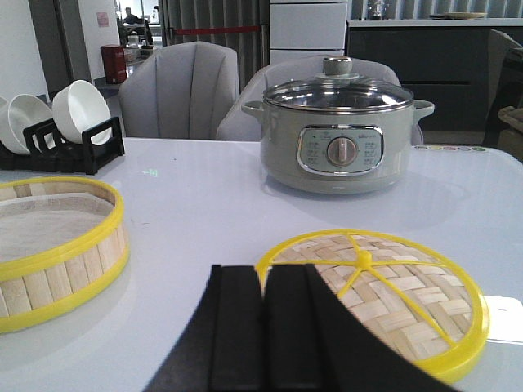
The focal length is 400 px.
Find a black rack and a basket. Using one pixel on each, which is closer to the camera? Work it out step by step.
Black rack: at (68, 157), depth ≈ 72.5 cm
Basket: at (414, 298), depth ≈ 34.8 cm
Depths: 34.8 < 72.5
Closer to the camera: basket
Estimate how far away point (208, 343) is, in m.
0.085
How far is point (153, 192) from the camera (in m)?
0.640
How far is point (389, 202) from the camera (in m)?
0.594
